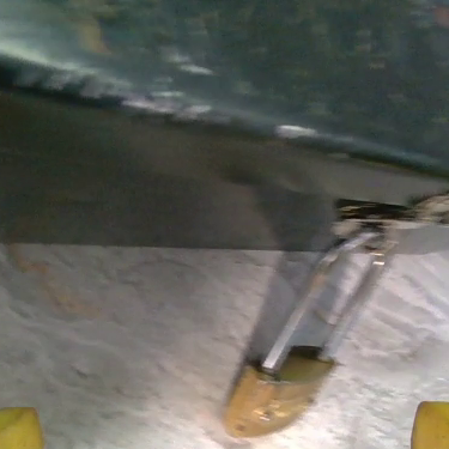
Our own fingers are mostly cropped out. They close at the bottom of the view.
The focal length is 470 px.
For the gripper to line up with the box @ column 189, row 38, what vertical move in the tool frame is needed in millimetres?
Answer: up: 71
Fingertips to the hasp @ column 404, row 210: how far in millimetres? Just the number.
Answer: 58
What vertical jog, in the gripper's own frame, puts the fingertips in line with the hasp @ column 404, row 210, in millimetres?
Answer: up: 38
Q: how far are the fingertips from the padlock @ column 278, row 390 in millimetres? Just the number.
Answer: 40
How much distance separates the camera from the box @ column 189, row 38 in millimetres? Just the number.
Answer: 51
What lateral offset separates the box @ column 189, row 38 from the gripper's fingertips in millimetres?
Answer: left: 4
